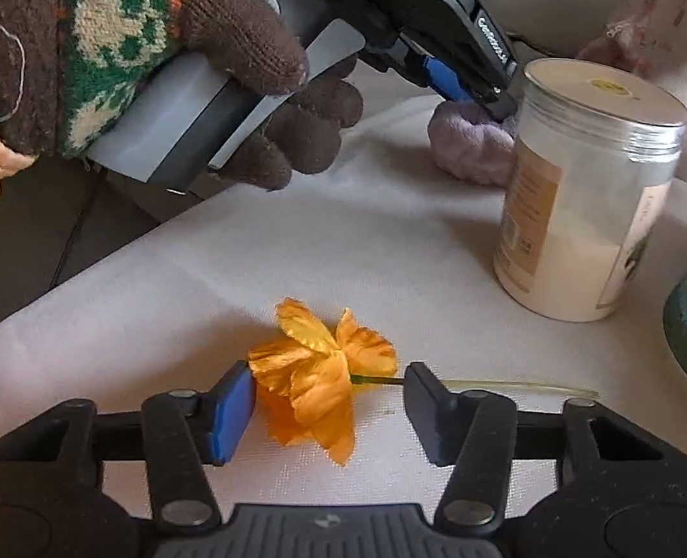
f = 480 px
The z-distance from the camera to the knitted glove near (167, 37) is 14.6 centimeters.
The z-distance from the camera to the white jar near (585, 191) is 18.1 centimeters.
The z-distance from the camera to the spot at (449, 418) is 9.8 centimeters.
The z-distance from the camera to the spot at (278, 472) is 16.2 centimeters.
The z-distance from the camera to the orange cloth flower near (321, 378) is 14.5 centimeters.
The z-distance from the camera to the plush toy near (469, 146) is 27.4 centimeters.
